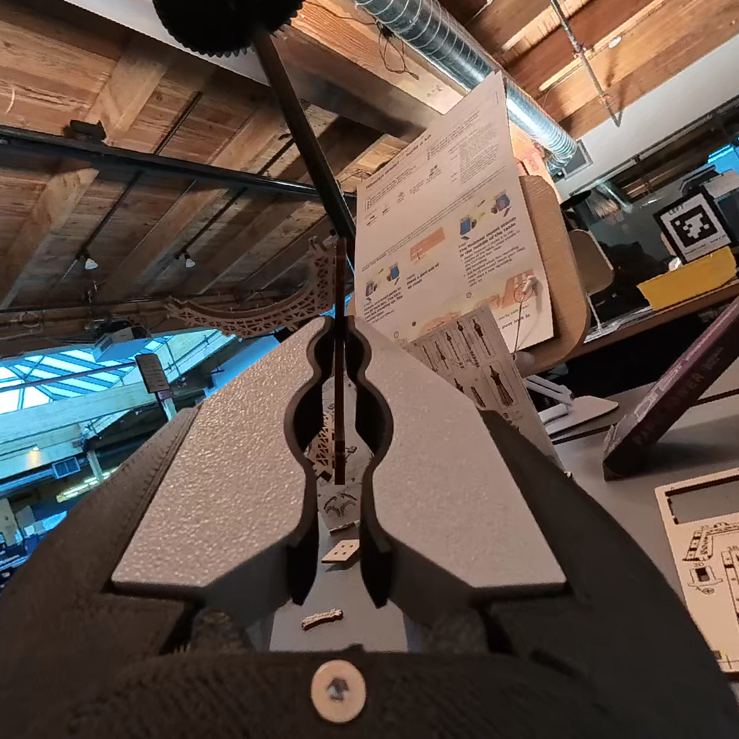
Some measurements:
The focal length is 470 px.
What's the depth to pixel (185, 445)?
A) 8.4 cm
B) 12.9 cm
A
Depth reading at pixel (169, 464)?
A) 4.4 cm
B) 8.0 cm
B
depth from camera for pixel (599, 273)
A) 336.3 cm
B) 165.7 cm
B
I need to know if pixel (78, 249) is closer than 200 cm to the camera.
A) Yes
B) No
B
